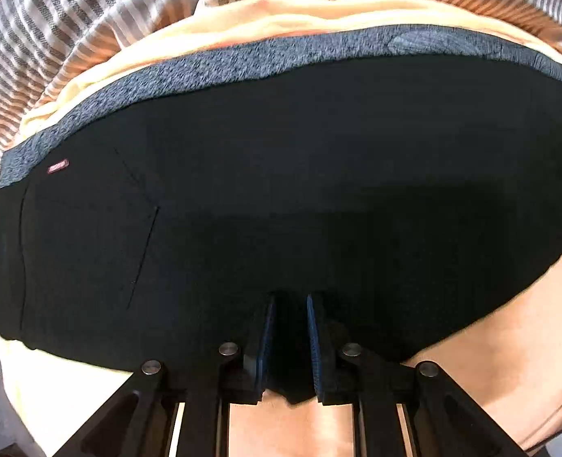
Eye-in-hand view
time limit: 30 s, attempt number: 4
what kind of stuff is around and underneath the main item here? peach and striped fabric
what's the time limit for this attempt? 30 s
what is distance of the spot at pixel 300,348 to the camera
I need it in mm. 110
Need depth of the grey speckled waistband seen at 248,60 from the camera. I need it in mm. 130
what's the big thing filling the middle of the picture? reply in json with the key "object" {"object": "black cloth garment"}
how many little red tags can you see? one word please one
